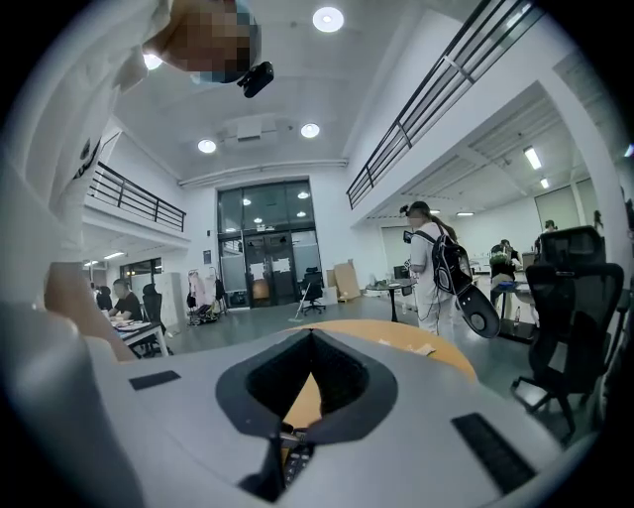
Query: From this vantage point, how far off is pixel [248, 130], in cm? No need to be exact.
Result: 300 cm
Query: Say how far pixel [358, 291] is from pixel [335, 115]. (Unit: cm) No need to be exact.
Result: 497 cm
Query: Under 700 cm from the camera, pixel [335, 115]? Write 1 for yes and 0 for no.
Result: 1
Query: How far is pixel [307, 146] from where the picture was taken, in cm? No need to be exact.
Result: 417 cm
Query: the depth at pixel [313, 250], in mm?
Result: 4706 mm
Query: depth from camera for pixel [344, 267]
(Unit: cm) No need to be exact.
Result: 437 cm
